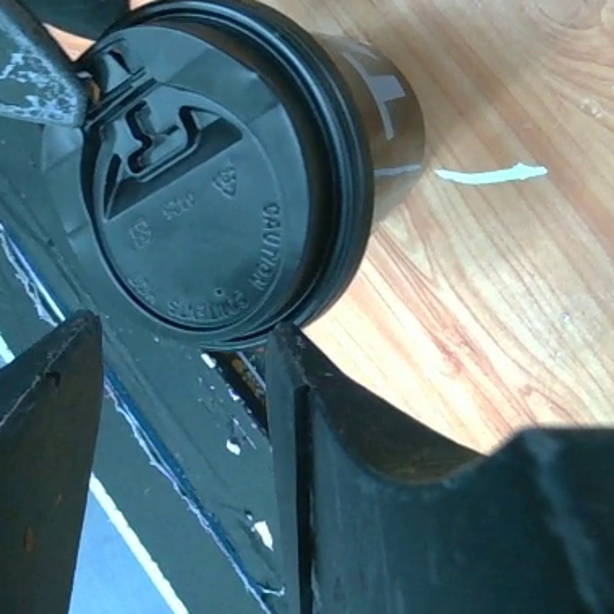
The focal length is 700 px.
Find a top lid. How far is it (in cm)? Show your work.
Position in the image: (204, 143)
Opposite edges: (183, 19), (228, 336)
Apparent size = √((228 − 183)² + (336 − 19)²) = 320 px
True size ≈ 7.3 cm
Distance = focal length × true size ÷ apparent size = 700 × 7.3 ÷ 320 = 16.0 cm
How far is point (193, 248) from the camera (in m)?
0.16
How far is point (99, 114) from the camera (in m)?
0.17
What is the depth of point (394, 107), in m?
0.20
